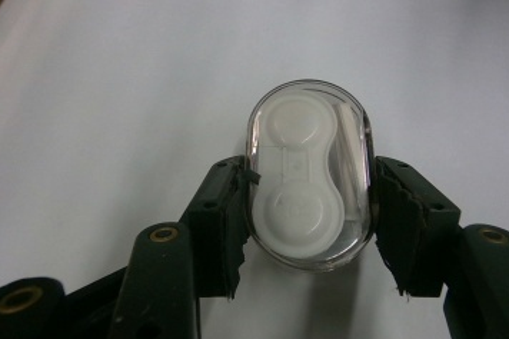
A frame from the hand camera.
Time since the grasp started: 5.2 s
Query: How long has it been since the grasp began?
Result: 5.2 seconds
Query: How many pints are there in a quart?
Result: There are two pints in a quart.
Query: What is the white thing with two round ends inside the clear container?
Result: A contact lens case
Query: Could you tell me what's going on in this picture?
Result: A dark two-fingered gripper is holding a clear oval container with a white contact lens case inside, above a plain pale surface.
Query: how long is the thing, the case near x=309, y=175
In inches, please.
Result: Roughly 2.1 inches.
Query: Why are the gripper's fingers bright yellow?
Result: They aren't bright yellow; the fingers are dark, nearly black.
